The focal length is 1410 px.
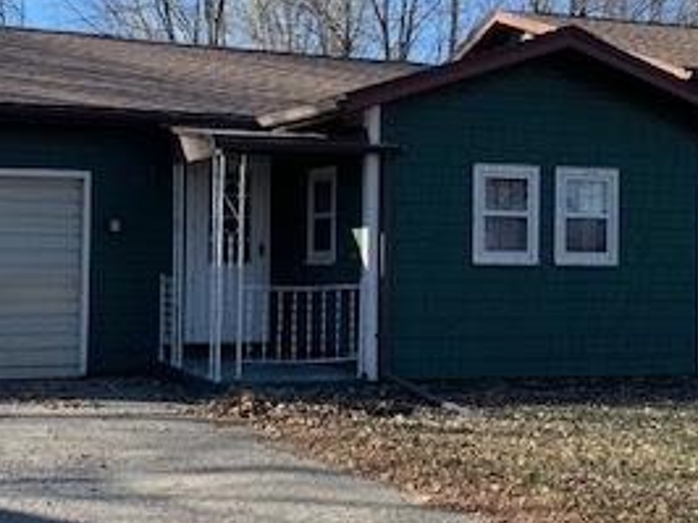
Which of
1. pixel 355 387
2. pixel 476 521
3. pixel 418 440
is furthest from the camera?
pixel 355 387

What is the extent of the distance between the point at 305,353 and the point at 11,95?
163 inches

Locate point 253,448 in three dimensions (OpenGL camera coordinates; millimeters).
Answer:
(-687, -1335, -10092)

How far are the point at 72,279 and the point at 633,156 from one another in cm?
609

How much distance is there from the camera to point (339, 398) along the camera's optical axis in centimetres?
1270

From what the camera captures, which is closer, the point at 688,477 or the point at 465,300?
the point at 688,477

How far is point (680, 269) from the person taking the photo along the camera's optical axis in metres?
15.4

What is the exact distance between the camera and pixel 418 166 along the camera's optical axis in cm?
1407

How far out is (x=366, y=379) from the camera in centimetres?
1379

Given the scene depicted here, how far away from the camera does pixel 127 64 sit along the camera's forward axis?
17.2 meters

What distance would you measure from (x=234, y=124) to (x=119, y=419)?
4.32 m

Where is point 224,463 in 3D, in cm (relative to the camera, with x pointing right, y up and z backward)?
(-83, -135, -939)

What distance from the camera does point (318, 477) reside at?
29.6ft

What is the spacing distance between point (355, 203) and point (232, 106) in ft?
5.98

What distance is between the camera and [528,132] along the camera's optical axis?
14.6 m

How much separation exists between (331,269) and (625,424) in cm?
444

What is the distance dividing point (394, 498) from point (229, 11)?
29.4m

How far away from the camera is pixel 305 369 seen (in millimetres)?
14209

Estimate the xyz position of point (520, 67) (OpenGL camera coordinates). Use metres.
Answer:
(1.77, 2.00, -14.49)

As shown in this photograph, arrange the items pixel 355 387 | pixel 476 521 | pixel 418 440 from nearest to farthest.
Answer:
pixel 476 521 → pixel 418 440 → pixel 355 387

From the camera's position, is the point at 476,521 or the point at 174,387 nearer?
the point at 476,521

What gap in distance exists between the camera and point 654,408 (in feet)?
41.8

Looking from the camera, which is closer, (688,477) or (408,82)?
(688,477)
